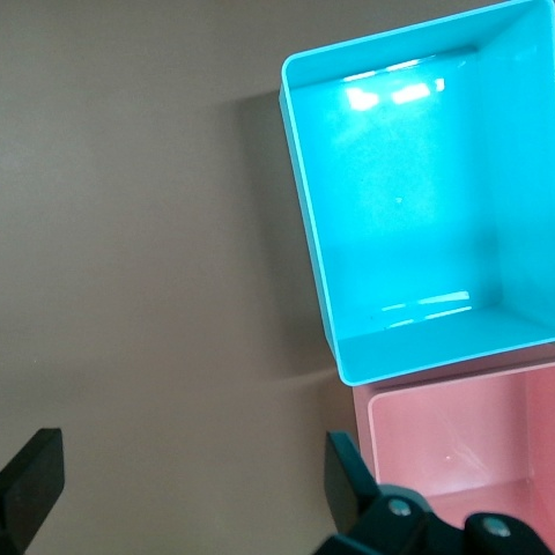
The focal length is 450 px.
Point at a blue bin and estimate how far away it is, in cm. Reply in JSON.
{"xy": [426, 133], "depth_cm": 49.7}
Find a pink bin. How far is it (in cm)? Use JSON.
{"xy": [490, 434], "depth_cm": 57.6}
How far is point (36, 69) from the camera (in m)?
0.474
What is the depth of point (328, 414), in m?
0.564
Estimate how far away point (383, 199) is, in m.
0.512
